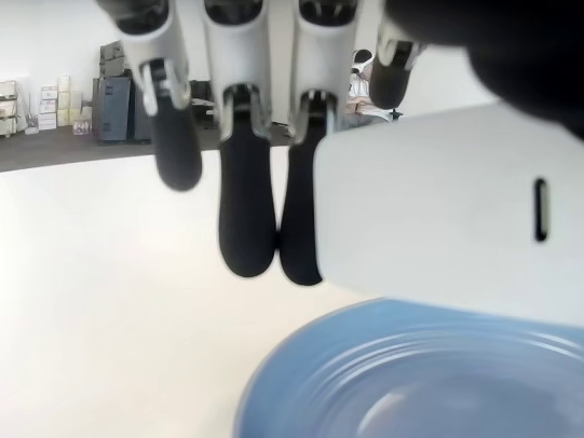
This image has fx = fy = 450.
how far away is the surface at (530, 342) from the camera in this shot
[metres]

I'd estimate 0.161 m.

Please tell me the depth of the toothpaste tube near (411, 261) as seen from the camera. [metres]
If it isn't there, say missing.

missing

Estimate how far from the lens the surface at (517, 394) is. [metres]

The depth is 0.143 m.

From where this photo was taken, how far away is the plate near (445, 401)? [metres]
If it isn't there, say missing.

Roughly 0.141 m from the viewpoint.

